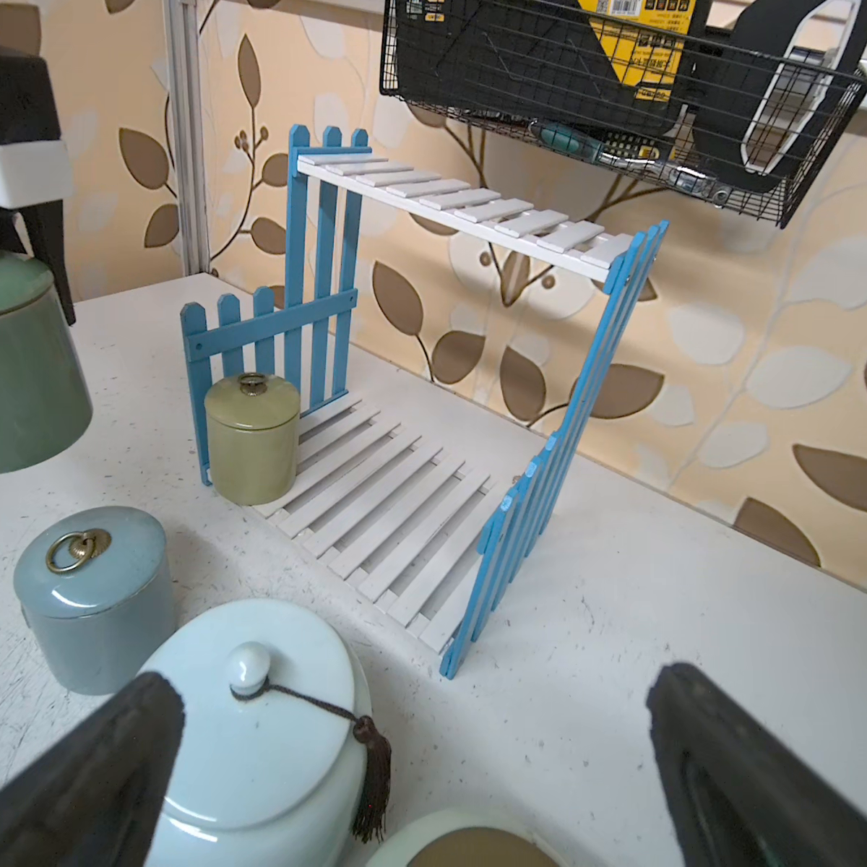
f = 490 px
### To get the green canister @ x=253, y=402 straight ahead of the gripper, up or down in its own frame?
Down

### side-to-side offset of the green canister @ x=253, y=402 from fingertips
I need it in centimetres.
Left: 13.3 centimetres

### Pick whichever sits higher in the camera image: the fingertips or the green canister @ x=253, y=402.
The green canister @ x=253, y=402

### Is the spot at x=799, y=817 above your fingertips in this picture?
No

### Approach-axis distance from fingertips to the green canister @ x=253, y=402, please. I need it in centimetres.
31.1 centimetres

